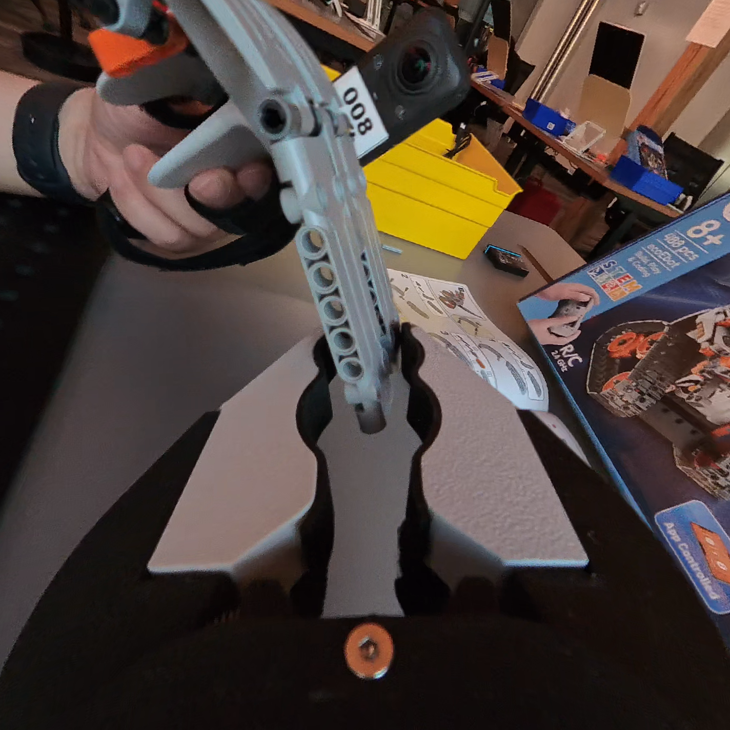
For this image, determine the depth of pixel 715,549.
The camera is 21.4 cm from pixel 715,549.
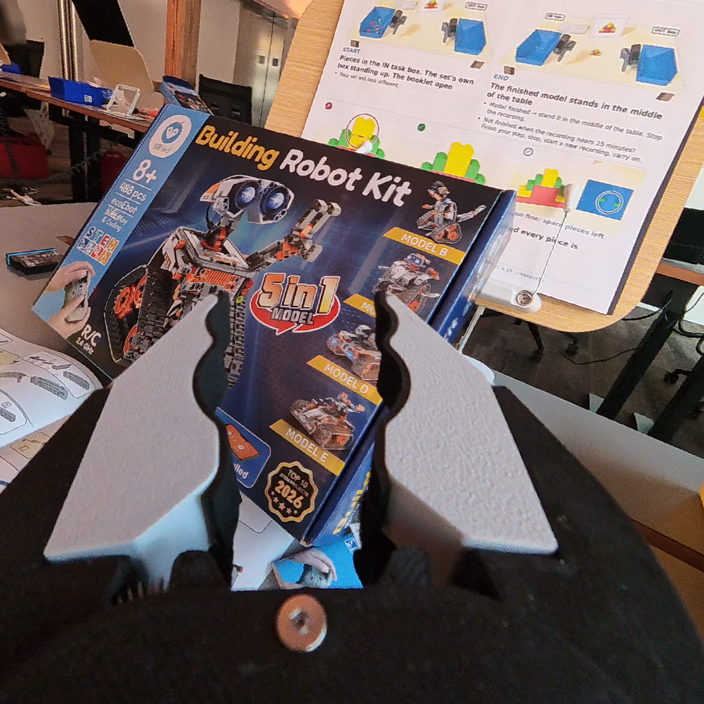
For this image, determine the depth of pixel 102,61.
The camera is 204.5 cm from pixel 102,61.
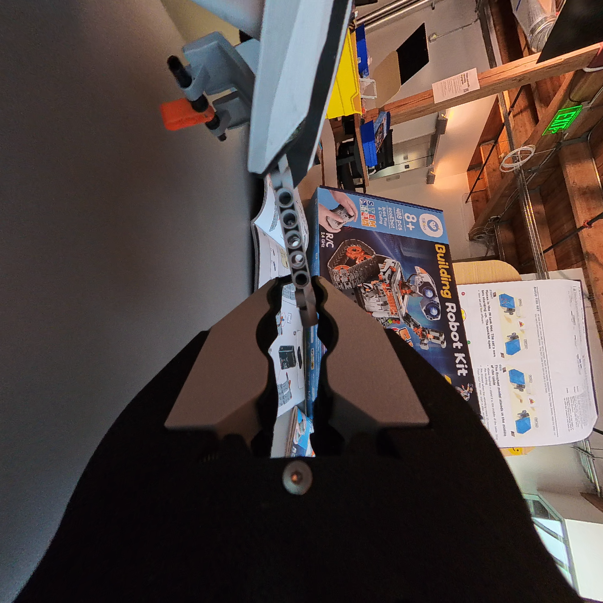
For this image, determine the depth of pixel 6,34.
The camera is 9.0 cm from pixel 6,34.
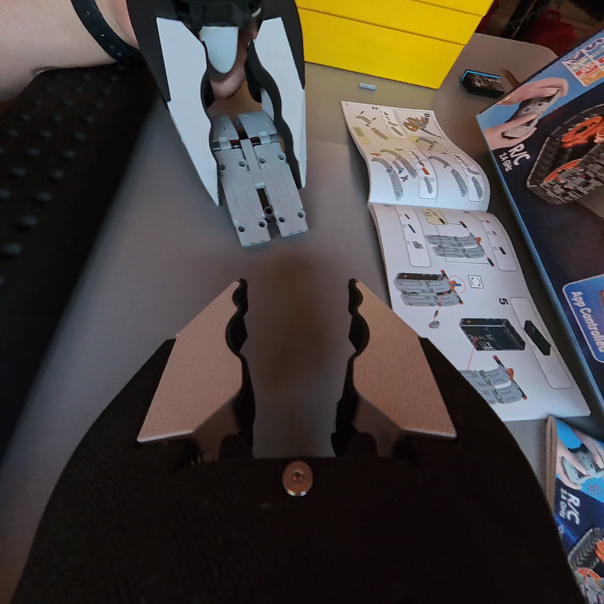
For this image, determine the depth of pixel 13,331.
The camera is 13.0 cm from pixel 13,331.
